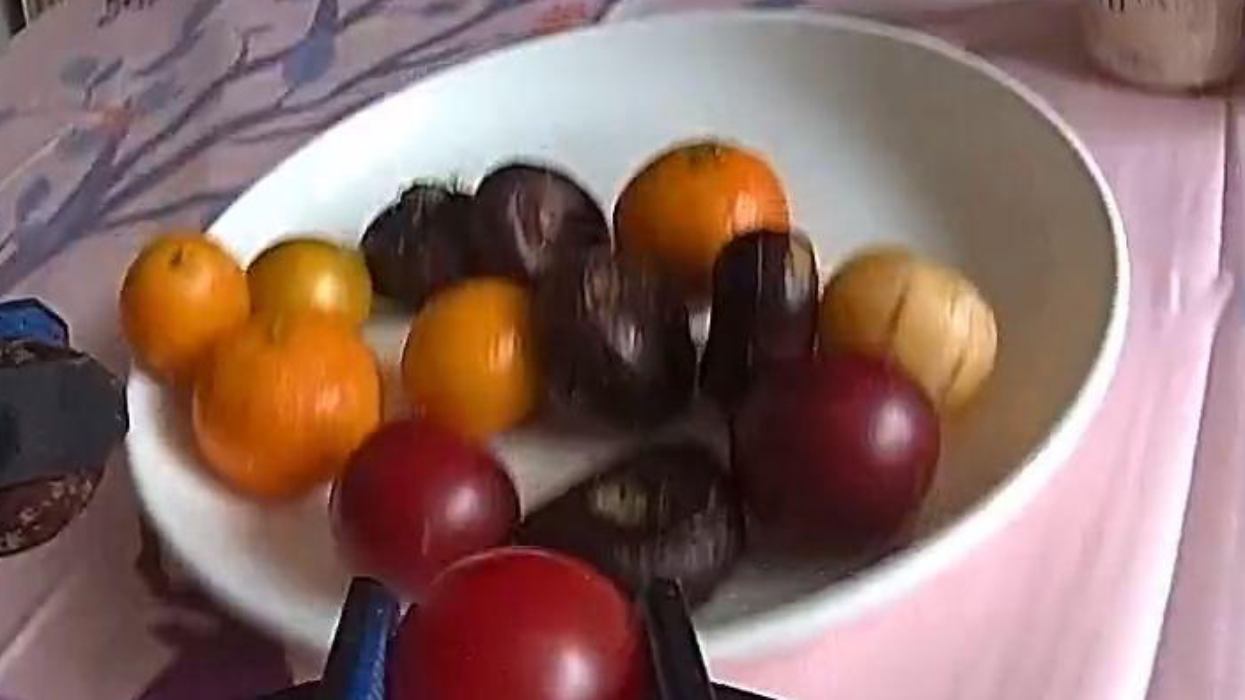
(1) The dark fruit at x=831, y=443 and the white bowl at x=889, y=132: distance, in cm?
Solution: About 15.0 centimetres.
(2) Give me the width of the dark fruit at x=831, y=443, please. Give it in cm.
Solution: About 4.0 centimetres.
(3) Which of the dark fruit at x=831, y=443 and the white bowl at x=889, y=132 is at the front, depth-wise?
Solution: The dark fruit.
